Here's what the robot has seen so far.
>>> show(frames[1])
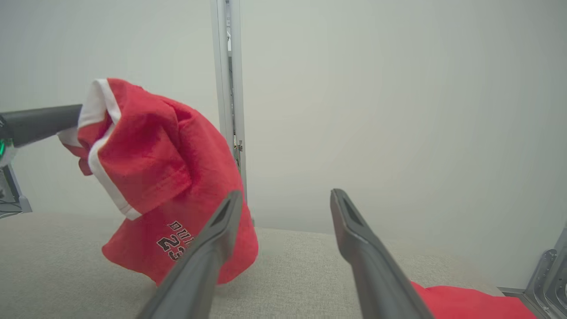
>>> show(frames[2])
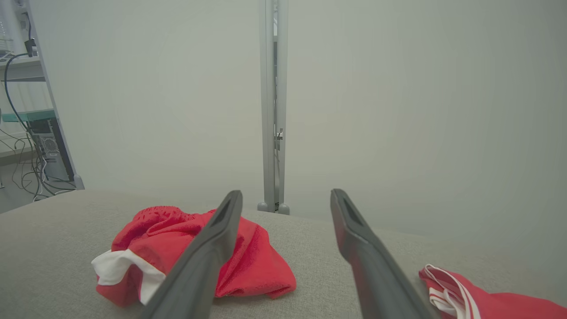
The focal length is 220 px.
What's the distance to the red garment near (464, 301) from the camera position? Roughly 20.7 cm.
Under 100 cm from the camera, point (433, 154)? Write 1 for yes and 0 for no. 1
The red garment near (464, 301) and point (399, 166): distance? About 43.5 cm apart.
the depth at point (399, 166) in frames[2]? About 59.1 cm.
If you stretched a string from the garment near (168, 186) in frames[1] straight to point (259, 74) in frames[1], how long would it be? ~51.1 cm
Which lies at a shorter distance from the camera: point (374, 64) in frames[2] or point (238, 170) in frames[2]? Point (374, 64) in frames[2] is closer to the camera.
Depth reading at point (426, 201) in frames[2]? Depth: 60.0 cm.
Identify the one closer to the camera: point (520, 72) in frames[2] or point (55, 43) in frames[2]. Pretty sure it's point (520, 72) in frames[2].
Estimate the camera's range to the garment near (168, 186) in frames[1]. Maybe 17.7 cm.
